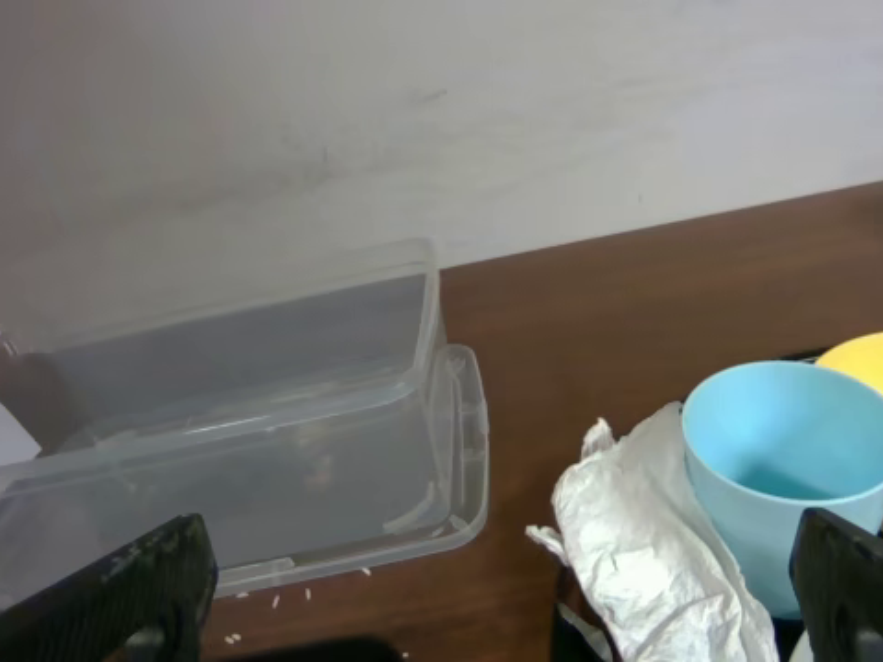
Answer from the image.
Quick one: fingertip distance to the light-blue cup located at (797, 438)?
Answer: about 20.9 centimetres
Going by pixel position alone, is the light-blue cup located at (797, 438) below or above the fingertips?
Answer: above
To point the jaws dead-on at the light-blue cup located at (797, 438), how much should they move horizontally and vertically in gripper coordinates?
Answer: 12.7 centimetres right, 8.4 centimetres down
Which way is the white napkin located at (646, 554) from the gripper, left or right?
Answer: right
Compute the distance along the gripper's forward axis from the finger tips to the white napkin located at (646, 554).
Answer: about 10.0 centimetres
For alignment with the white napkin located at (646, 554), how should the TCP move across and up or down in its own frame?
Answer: 5.5 centimetres right, 10.8 centimetres down
